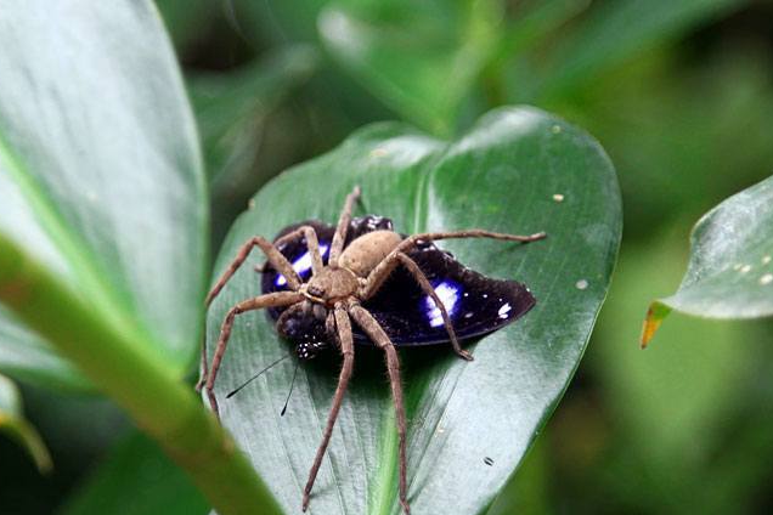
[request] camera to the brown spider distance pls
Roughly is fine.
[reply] 43 cm
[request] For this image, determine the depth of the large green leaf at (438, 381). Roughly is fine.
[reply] 36 cm
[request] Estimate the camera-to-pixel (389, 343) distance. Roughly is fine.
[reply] 39 cm
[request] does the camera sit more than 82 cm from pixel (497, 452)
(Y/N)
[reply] N
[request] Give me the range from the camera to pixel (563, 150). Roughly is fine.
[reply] 38 cm
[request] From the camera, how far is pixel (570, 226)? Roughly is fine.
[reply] 37 cm
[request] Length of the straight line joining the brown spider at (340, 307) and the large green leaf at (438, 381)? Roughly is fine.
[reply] 7 cm
